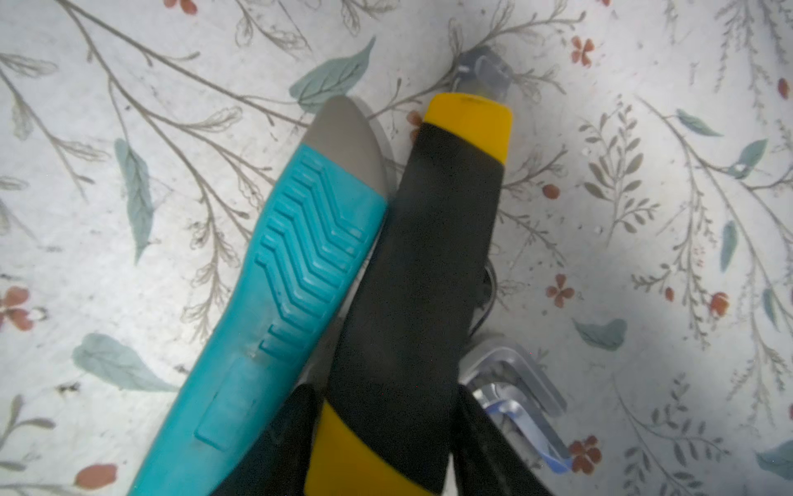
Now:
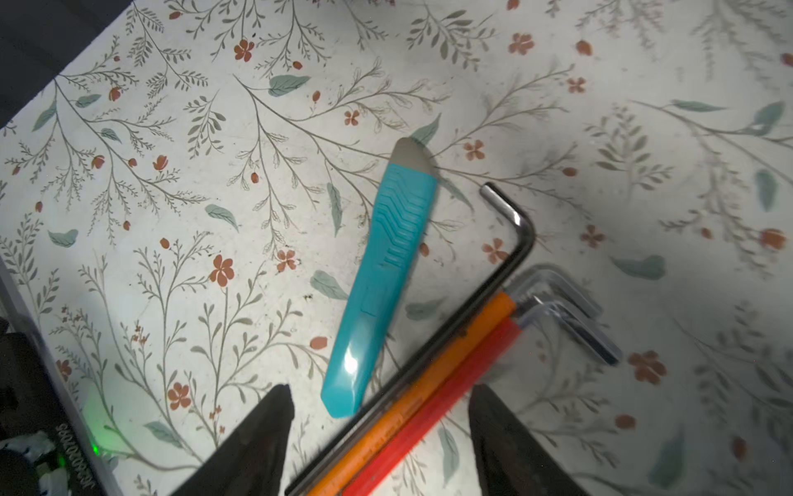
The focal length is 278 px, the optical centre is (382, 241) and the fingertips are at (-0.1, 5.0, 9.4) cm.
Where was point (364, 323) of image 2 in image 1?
[200, 459]
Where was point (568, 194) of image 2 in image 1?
[543, 226]
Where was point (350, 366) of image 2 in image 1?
out of view
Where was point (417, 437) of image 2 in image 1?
out of view
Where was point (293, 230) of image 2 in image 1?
[24, 240]
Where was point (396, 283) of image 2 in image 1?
[277, 392]
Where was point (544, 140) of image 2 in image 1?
[526, 134]
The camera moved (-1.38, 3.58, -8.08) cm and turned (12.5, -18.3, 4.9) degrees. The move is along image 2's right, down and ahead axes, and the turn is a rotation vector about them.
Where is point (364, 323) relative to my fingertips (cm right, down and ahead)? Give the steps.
Match in image 1: (200, 459)
Lens distortion: small
With the camera's turn undone = (200, 459) rotated by (-12.5, 18.3, -4.9) degrees = (305, 546)
Shift in y = 546 − 323 = 223 px
Pixels from centre = 546 − 241 = 305 px
Depth = (focal length × move down − pixels from centre × move ahead) / shift = (278 × 3.58 − 305 × (-8.08)) / 223 = (995.24 − (-2464.4)) / 223 = 3459.64 / 223 = 15.5 cm
Right of the camera ≈ -1.0 cm
Down from the camera ≈ 4.3 cm
Offset = (right, down, depth) − fingertips = (-1.0, 4.3, 15.5) − (-0.1, 5.0, 9.4) = (-0.9, -0.7, 6.1) cm
If I closed now, would that point be between the fingertips? no
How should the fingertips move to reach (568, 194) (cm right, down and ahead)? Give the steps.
Match in image 1: (543, 226)
Lens distortion: small
With the camera's turn undone = (543, 226) rotated by (-12.5, 18.3, -4.9) degrees = (697, 270)
Shift in x = 697 − 568 = 129 px
Pixels from centre = 697 − 382 = 315 px
Depth = (focal length × move right − pixels from centre × move ahead) / shift = (278 × (-1.38) − 315 × (-8.08)) / 129 = (-383.64 − (-2545.2)) / 129 = 2161.56 / 129 = 16.8 cm
Right of the camera ≈ 11.3 cm
Down from the camera ≈ -2.7 cm
Offset = (right, down, depth) − fingertips = (11.3, -2.7, 16.8) − (-0.1, 5.0, 9.4) = (11.4, -7.7, 7.4) cm
If I closed now, would that point be between the fingertips? no
